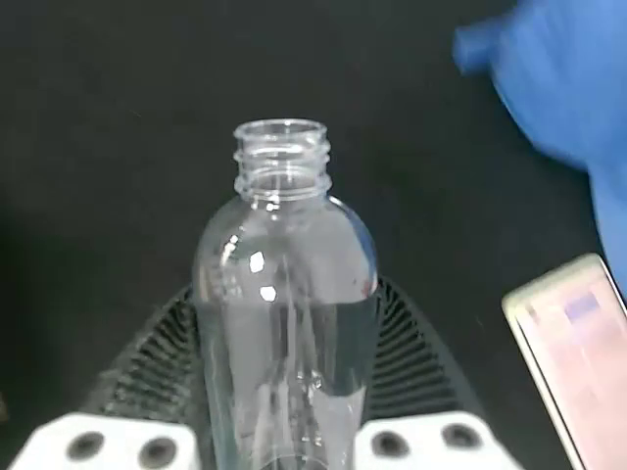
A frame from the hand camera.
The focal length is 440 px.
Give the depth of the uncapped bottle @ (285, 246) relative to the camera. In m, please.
0.107m

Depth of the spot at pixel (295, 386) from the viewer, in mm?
111mm

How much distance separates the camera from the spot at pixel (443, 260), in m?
0.266m

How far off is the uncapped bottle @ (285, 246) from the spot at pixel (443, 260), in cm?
18.2cm

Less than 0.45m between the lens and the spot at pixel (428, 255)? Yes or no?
Yes

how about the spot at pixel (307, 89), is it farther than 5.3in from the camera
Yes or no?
Yes

